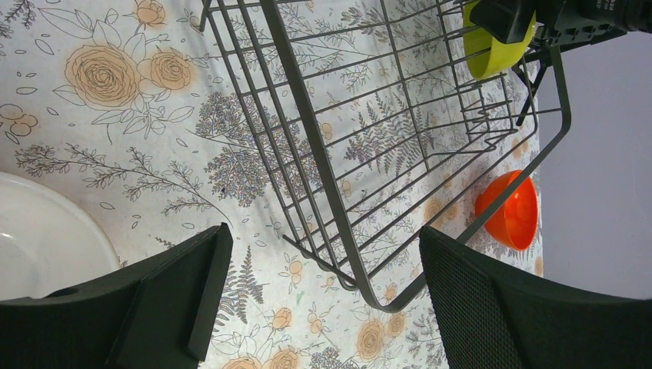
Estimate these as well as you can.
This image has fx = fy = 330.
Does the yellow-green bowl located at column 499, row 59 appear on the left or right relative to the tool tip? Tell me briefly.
Right, no doubt.
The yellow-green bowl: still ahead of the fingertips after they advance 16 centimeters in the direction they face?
yes
